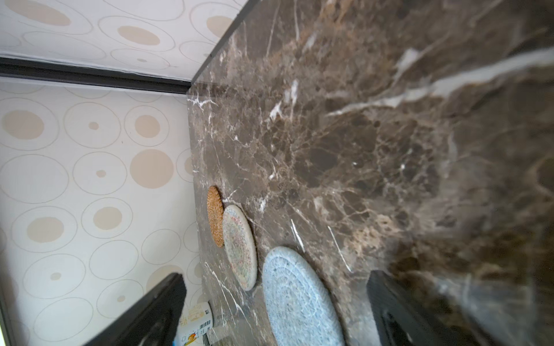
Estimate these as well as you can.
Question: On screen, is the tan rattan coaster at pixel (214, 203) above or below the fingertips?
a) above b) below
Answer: a)

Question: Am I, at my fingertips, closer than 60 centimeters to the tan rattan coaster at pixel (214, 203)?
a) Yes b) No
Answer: a)

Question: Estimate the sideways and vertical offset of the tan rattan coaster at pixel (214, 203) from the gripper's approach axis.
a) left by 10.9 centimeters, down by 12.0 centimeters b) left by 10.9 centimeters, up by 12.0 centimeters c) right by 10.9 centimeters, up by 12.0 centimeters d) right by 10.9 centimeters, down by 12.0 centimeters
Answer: a)

